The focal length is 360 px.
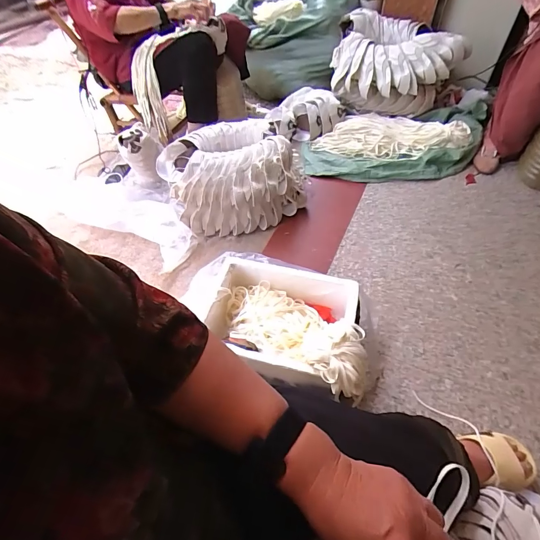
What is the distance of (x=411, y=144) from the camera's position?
4.392ft

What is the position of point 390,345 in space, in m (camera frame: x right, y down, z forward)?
(0.310, 0.193, 0.913)

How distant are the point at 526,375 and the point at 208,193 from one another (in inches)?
38.37

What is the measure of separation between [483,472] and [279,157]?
0.909 metres

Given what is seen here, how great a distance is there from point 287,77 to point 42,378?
1931 mm

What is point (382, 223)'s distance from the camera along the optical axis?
3.855 feet

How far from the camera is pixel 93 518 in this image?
0.194 metres

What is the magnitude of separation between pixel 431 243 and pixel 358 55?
0.811 metres

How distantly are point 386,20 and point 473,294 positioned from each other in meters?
1.130

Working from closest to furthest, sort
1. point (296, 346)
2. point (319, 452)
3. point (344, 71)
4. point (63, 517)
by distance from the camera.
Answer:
point (63, 517), point (319, 452), point (296, 346), point (344, 71)

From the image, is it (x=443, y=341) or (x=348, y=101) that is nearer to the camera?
(x=443, y=341)

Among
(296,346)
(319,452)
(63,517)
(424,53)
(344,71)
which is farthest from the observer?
(344,71)

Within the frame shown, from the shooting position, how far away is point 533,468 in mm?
704

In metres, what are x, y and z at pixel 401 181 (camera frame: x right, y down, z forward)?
(0.474, -0.318, 1.284)

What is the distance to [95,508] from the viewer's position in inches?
7.73

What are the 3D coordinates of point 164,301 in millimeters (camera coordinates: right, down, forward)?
(-97, 29, 329)

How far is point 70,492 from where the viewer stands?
0.626 ft

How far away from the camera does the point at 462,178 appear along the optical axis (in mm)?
1278

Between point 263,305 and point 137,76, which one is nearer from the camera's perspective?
point 263,305

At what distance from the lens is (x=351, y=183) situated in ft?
4.310

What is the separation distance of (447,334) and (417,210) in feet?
1.494

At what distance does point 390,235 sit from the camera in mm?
1138
